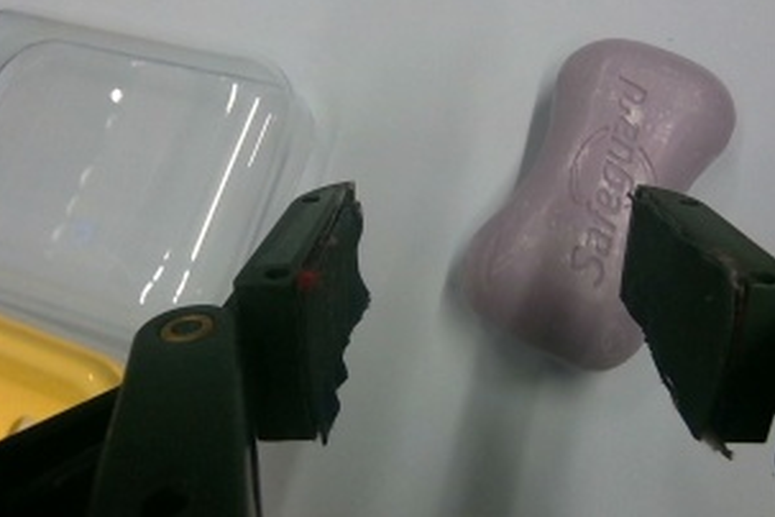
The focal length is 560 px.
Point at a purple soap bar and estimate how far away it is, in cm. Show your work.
Location: (643, 119)
Opposite edges: (532, 345), (668, 52)
Size in the image = sqrt((668 - 532)^2 + (345 - 52)^2) = 323 px
Physical size: about 8.8 cm
Depth = focal length * physical size / size in the image = 560 * 8.8 / 323 = 15.3 cm
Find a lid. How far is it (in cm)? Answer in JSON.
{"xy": [106, 149], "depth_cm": 19.7}
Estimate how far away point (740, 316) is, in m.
0.071
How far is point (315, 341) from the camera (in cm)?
7.7
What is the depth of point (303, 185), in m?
0.185
